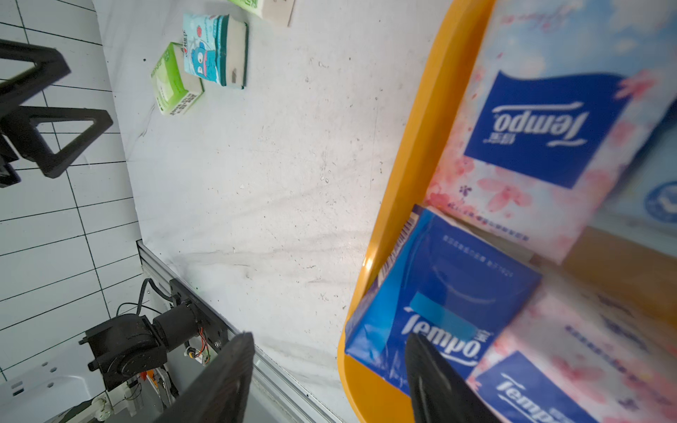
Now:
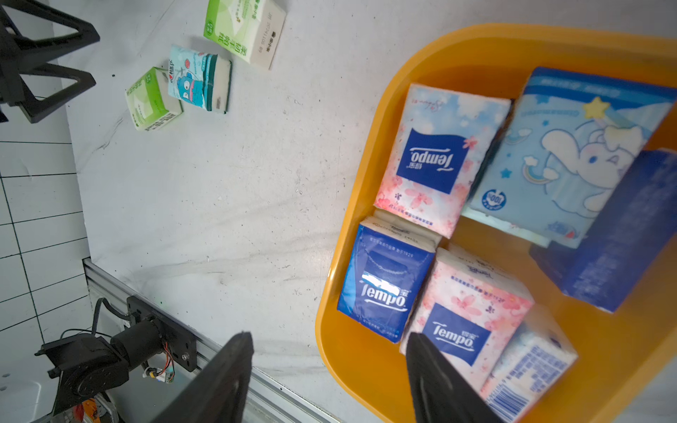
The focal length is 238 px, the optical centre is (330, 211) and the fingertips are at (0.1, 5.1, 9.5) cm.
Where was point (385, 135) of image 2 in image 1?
[444, 95]
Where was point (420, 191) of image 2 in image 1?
[508, 182]
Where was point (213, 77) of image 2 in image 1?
[225, 44]
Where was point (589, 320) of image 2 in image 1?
out of view
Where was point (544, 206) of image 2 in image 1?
out of view
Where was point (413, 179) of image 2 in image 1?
[496, 162]
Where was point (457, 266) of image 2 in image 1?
[585, 313]
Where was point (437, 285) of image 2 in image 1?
[532, 328]
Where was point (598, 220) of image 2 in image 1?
out of view
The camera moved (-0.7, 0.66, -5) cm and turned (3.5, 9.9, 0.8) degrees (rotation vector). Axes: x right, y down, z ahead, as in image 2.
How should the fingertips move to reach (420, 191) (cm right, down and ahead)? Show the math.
In image 1: (508, 182)
Lens distortion: small
Without the rotation = (508, 182) rotated by (-3.5, -9.9, -0.8) degrees = (450, 197)
Disparity in x = 450 - 420 = 30 px
Pixels from centre = 450 - 330 = 120 px
Depth = (focal length × move right - pixels from centre × move ahead) / disparity = (238 × (-0.7) - 120 × (-5)) / 30 = (-166.6 - (-600)) / 30 = 433.4 / 30 = 14.4 cm
Right of the camera = (x - centre x) × depth / focal length = (420 - 330) × 14.4 / 238 = 5.4 cm
Down from the camera = (y - centre y) × depth / focal length = (191 - 211) × 14.4 / 238 = -1.2 cm
Offset = (right, down, depth) - fingertips = (5.4, -1.2, 14.4) - (0.1, 5.1, 9.5) = (5.3, -6.3, 4.9) cm
Between the fingers? no
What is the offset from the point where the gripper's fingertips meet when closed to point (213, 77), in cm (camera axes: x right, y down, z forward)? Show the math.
In image 1: (225, 44)
Lens distortion: small
Without the rotation = (225, 44) rotated by (-3.5, -9.9, -0.8) degrees = (175, 52)
Disparity in x = 175 - 213 = -38 px
Pixels from centre = 175 - 330 = -155 px
Depth = (focal length × move right - pixels from centre × move ahead) / disparity = (238 × (-0.7) - (-155) × (-5)) / (-38) = (-166.6 - 775) / (-38) = -941.6 / (-38) = 24.8 cm
Right of the camera ≈ -12.2 cm
Down from the camera ≈ -13.0 cm
Offset = (right, down, depth) - fingertips = (-12.2, -13.0, 24.8) - (0.1, 5.1, 9.5) = (-12.3, -18.1, 15.3) cm
Between the fingers? no
